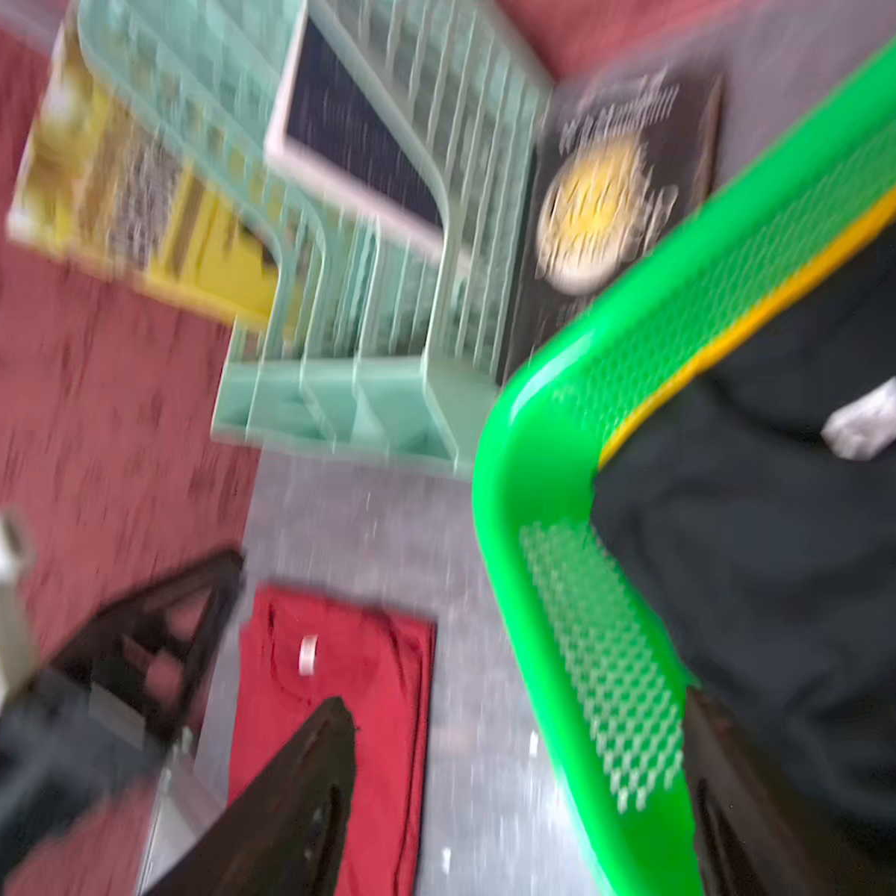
Prompt: Estimate the straight-line distance from the gripper tips to the basket seen at (605, 676). (Unit: inches)
Response: 7.2 inches, roughly.

Prompt: In the direction the fingers point, how far is the cloth seen at (366, 658) ahead of the jaws in inches?
Response: Something like 10.4 inches.

Prompt: Is the cloth seen at (366, 658) leftward or rightward of the gripper?
Response: Left, I think.

